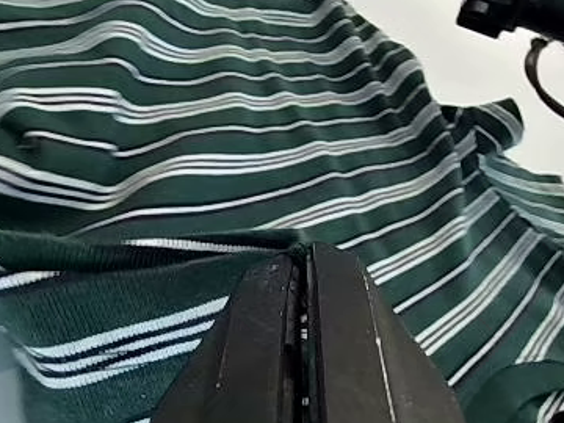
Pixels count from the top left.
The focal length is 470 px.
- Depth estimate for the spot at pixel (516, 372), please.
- approx. 232 millimeters
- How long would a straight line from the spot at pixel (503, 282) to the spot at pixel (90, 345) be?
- approx. 238 millimeters
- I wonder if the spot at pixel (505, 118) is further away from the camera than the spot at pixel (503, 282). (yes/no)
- yes
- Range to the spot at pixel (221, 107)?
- approx. 247 millimeters
